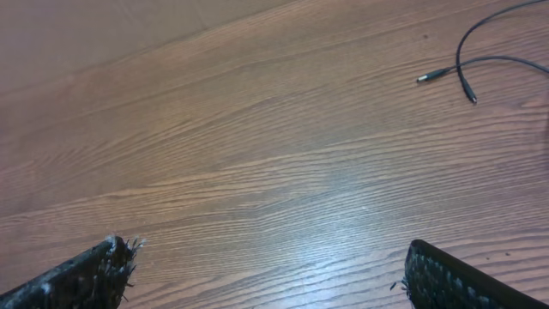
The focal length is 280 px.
Give the 3D distance separating the point at <155, 215> and the point at <299, 137>. Tell me briefly. ~26.6 cm
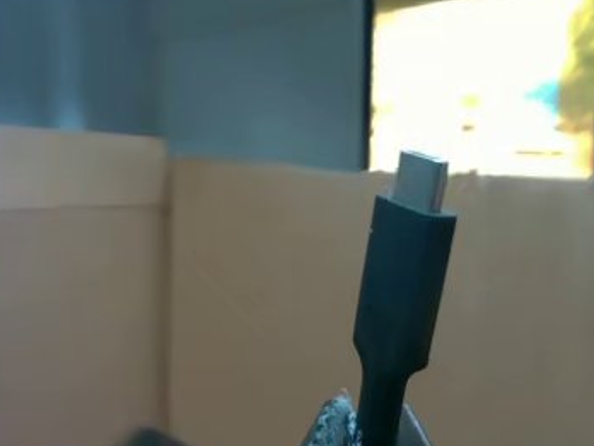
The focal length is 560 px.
Give the 3D distance separating the point at <267, 308> and the point at <195, 211>. Tell me briefly. ~26.2 cm
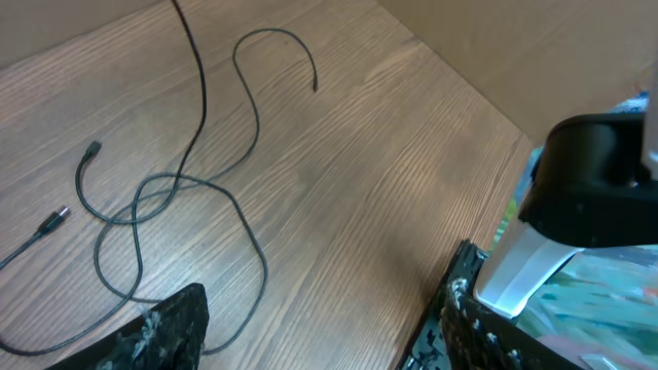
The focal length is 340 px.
Give the 3D distance separating the small plug at <90, 150> and the point at <257, 104>. Tell me briefly. ~27.3 cm
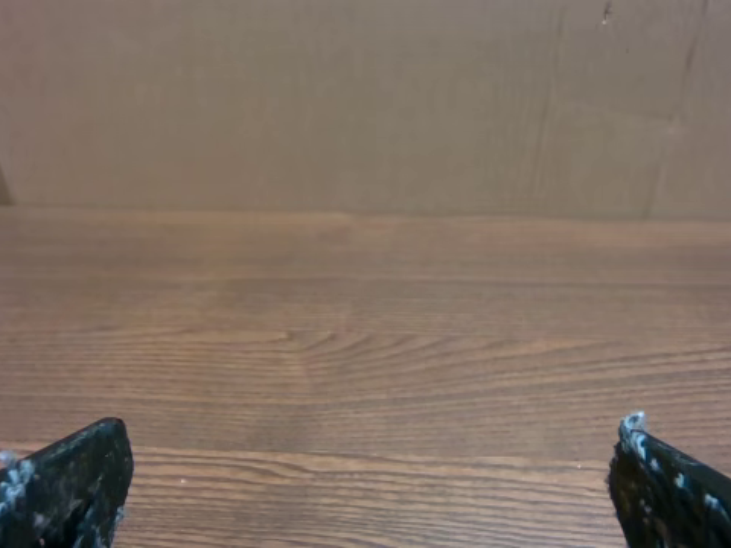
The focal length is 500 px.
Give the 3D distance separating the point at <637, 355> and the plain tan wall at <346, 90>. Tell me briefly. ~40.1 cm
